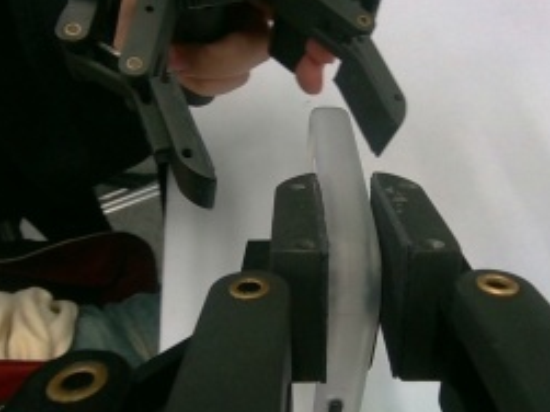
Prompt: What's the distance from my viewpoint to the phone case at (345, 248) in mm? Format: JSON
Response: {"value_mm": 89}

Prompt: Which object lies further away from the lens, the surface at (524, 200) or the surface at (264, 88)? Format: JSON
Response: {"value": "surface at (264, 88)"}

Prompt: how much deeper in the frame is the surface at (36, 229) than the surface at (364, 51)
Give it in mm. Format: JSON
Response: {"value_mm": 287}

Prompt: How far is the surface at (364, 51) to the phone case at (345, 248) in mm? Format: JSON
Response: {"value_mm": 110}

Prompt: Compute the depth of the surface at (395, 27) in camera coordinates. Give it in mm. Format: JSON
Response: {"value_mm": 428}

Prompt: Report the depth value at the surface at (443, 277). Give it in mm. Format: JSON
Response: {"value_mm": 76}

